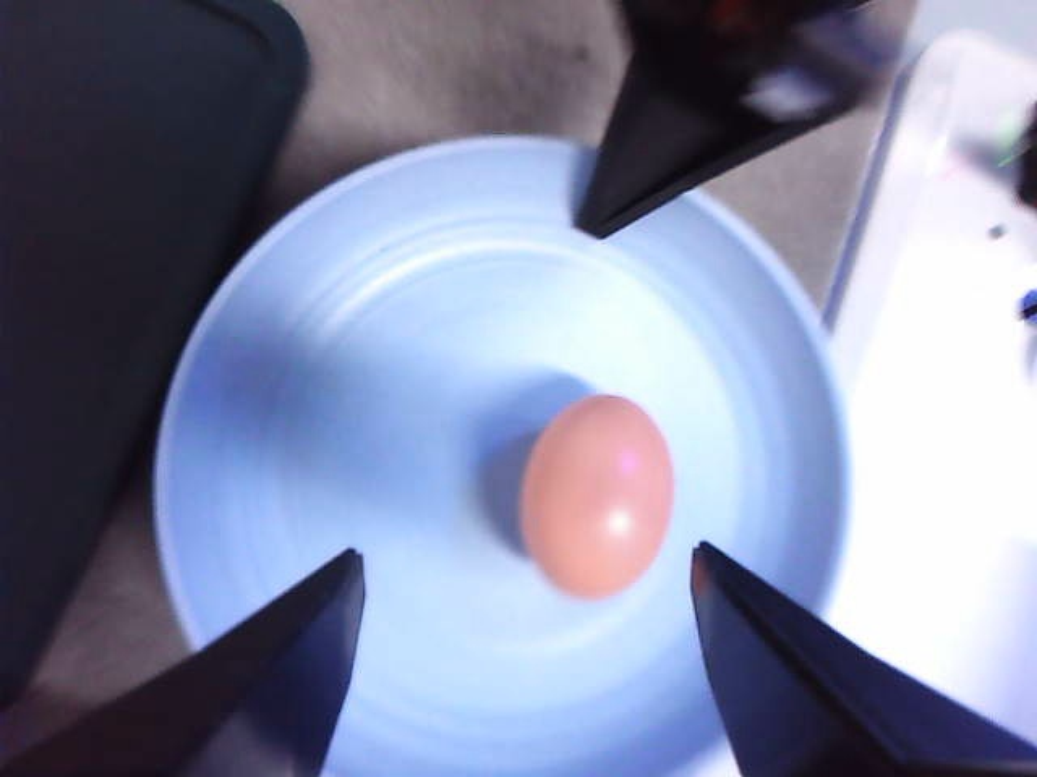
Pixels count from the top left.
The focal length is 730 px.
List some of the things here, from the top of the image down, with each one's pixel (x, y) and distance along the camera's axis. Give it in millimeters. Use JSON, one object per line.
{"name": "black tray", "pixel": [138, 138], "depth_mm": 259}
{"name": "white plastic tray", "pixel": [937, 363], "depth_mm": 304}
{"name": "light blue plate", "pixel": [376, 374], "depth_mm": 261}

